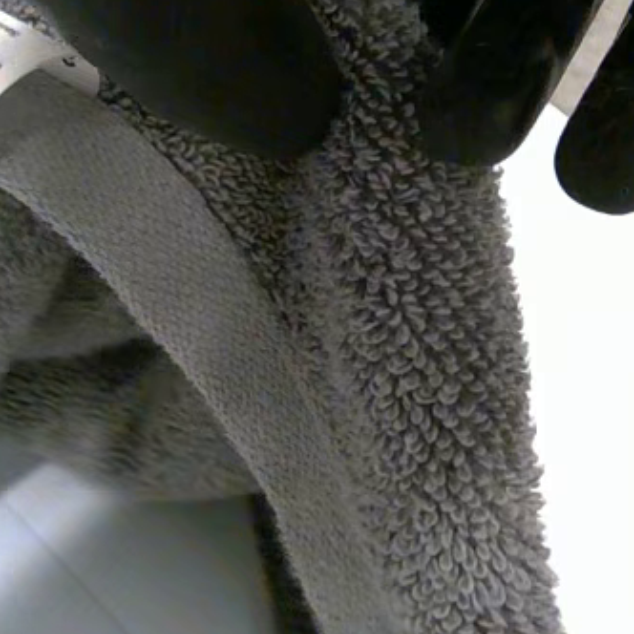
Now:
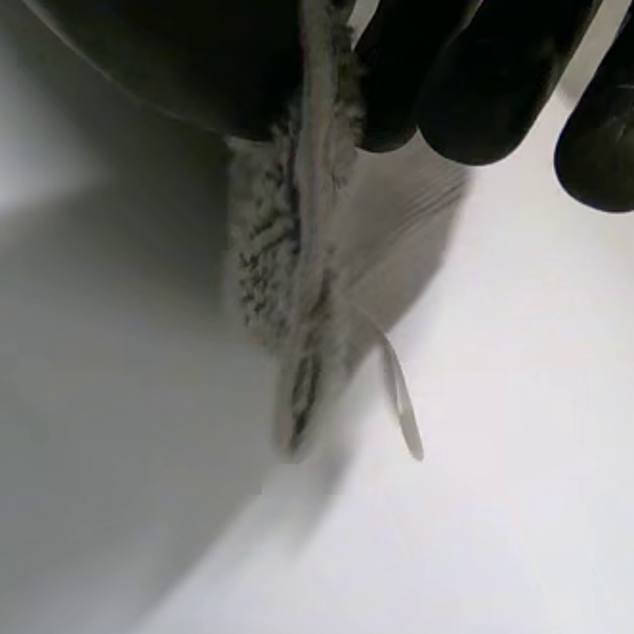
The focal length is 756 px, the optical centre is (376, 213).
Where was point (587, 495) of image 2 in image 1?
out of view
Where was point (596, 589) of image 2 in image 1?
out of view
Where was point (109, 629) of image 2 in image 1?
out of view
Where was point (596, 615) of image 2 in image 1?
out of view
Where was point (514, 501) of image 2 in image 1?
out of view
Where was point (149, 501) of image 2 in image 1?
out of view
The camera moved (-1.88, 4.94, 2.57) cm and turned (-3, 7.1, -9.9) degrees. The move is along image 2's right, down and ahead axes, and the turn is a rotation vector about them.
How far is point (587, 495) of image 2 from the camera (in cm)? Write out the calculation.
Match in image 1: out of view, so can't triangulate
Estimated depth ≈ 27.8 cm
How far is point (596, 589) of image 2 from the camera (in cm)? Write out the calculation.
Match in image 1: out of view, so can't triangulate
Estimated depth ≈ 25.0 cm
